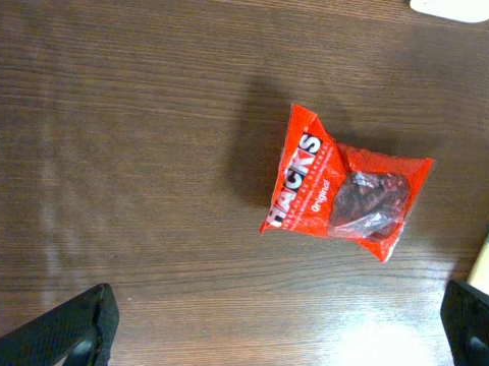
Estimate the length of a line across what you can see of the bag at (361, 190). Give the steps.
Physical span ≈ 13.4 cm
Edge pixels: (278, 169), (412, 204)
Apparent span = √((412 − 278)² + (204 − 169)²) = 138 px
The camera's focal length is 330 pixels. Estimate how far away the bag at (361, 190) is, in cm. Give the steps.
Depth = focal length × physical span / apparent span = 330 × 13.4 / 138 = 32.0 cm
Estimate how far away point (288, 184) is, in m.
0.29
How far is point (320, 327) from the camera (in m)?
0.35
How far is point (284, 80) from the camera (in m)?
0.32
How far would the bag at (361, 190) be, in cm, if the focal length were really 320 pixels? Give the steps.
Depth = focal length × physical span / apparent span = 320 × 13.4 / 138 = 31.1 cm
